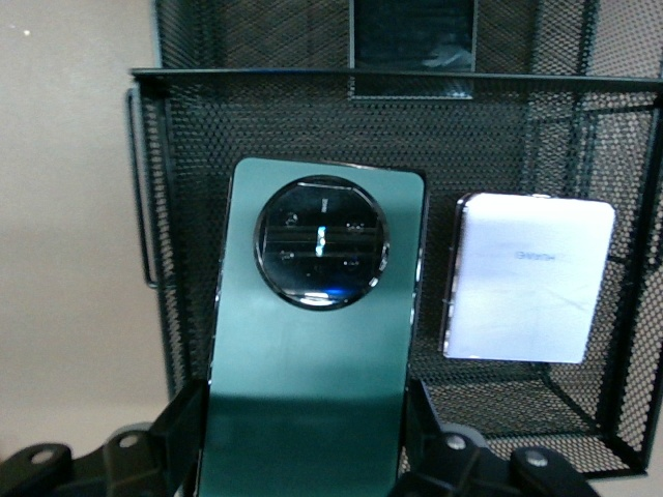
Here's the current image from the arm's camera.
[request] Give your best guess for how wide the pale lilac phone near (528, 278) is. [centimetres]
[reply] roughly 7.7 centimetres
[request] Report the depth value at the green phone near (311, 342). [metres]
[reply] roughly 0.137 metres
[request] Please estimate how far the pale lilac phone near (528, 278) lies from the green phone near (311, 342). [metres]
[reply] roughly 0.118 metres
